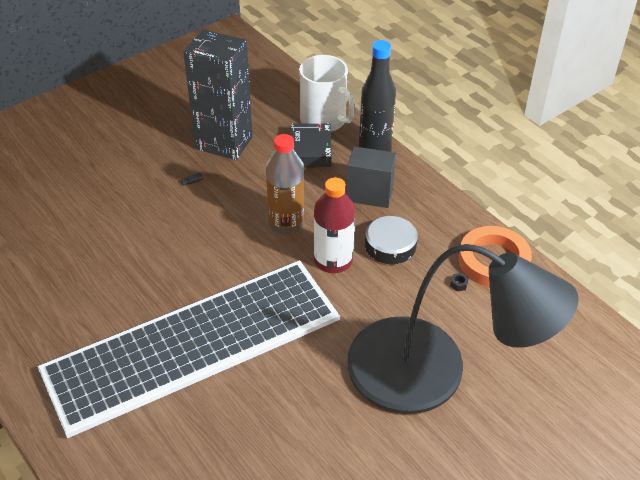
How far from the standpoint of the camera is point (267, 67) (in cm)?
186.8

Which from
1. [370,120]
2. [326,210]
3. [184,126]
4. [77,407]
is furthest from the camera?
[184,126]

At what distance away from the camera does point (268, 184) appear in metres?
1.49

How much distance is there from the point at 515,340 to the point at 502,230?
15.75 inches

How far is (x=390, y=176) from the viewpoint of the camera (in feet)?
5.04

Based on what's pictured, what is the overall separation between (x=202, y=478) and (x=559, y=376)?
536mm

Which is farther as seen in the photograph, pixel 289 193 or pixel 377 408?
pixel 289 193

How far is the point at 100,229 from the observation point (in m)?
1.55

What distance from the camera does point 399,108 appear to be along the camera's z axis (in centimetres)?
321.2

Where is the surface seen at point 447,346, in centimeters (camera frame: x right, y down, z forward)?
(18.9, 15.8, 136.8)

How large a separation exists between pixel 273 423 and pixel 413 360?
0.737ft

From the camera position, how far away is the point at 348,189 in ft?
5.18

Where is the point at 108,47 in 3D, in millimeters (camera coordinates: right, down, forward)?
(-422, -384, 1839)

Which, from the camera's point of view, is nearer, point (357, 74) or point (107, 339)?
point (107, 339)

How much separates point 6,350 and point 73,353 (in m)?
0.11

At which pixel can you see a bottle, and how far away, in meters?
(334, 228), 1.413 meters

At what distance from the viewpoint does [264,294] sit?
1.44 metres

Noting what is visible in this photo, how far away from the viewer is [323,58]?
1707 mm
